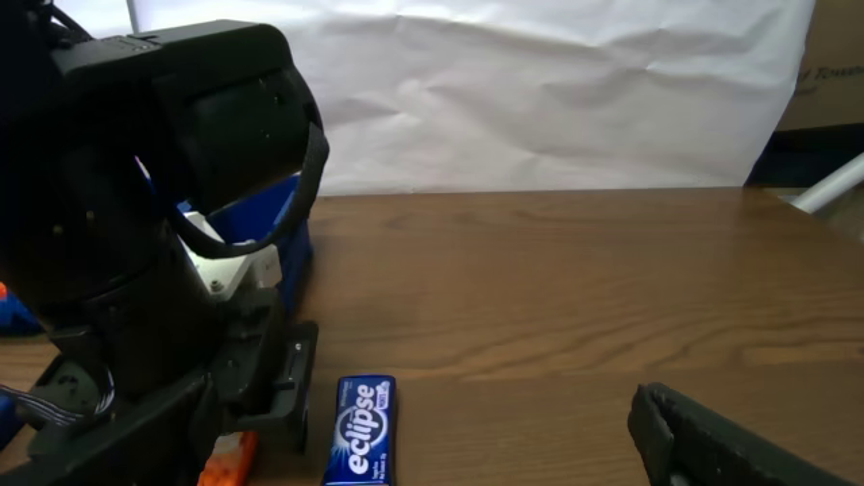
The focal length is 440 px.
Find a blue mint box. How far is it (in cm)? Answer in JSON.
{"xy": [361, 465], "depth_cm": 24.2}
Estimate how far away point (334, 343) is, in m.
0.359
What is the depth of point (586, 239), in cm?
51.3
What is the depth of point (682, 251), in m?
0.493
